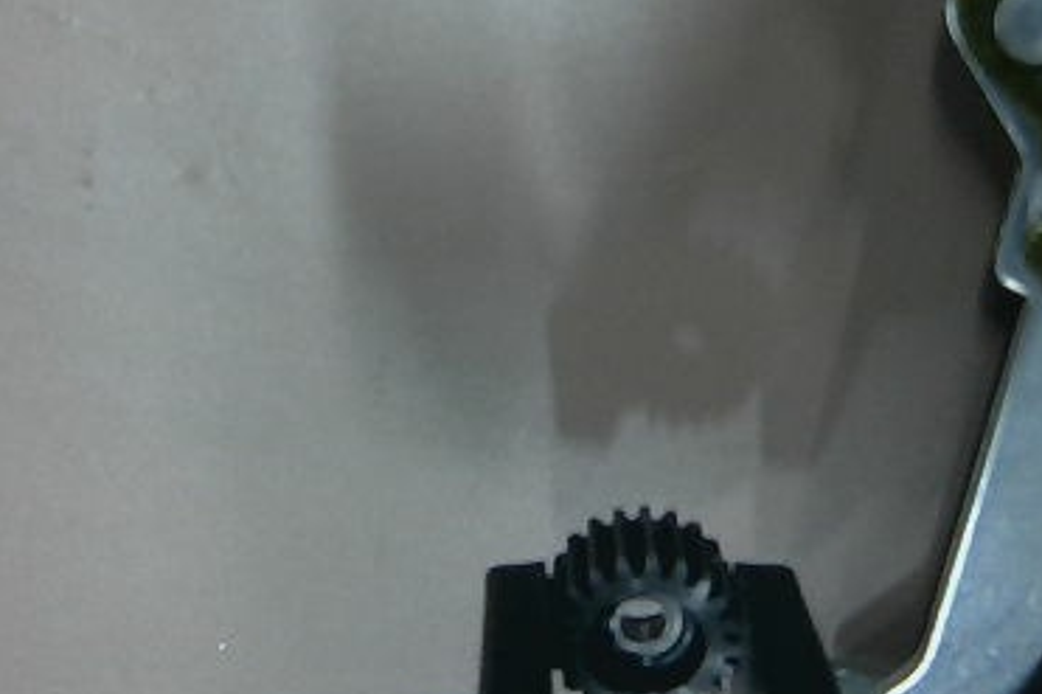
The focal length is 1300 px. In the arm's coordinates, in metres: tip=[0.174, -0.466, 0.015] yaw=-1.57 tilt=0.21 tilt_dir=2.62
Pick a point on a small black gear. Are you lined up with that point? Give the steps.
Small black gear: pixel (647, 608)
Going straight down, the gripper lands at: (645, 547)
Error right in the image: about 0.001 m
Error up in the image: about 0.015 m (measured in the arm's xy plane; from this camera angle, the point appears below the landing spot)
Image right, in the arm's axes = (cos(yaw), sin(yaw)) = (cos(-1.57), sin(-1.57)) = (0.001, -1.000)
Image up, in the arm's axes = (-sin(yaw), cos(yaw)) = (1.000, 0.001)
Move = error right * image right + error up * image up = 0.001 * (0.001, -1.000) + 0.015 * (1.000, 0.001) = (0.015, -0.001) m
New position = tip + move = (0.174, -0.466) + (0.015, -0.001) = (0.189, -0.467) m
Length of the move = sqrt(0.015^2 + (-0.001)^2) = 0.015 m
Lined up (within 0.02 m)? 0.015 < 0.02, so yes
